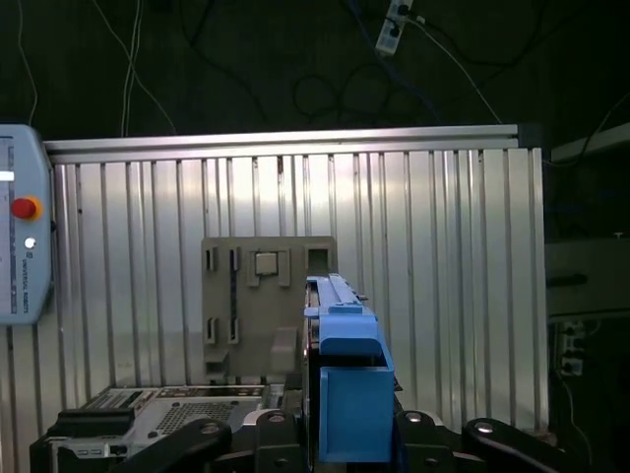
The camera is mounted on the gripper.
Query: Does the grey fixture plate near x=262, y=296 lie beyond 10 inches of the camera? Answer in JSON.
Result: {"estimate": true}
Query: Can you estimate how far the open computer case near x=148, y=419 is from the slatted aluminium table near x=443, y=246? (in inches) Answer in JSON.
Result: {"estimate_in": 19}
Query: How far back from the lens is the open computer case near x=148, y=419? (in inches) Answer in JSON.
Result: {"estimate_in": 20}
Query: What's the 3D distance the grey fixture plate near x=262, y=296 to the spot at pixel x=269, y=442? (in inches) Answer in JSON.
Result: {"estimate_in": 20}
